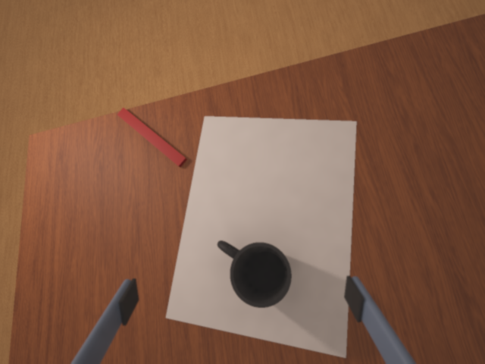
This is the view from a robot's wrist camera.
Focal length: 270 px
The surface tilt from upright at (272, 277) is 90 degrees.
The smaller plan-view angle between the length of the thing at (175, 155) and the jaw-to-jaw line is 41 degrees.
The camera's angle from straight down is 19 degrees.
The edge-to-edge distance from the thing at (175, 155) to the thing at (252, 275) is 144 mm.
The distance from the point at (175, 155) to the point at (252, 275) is 219 mm.
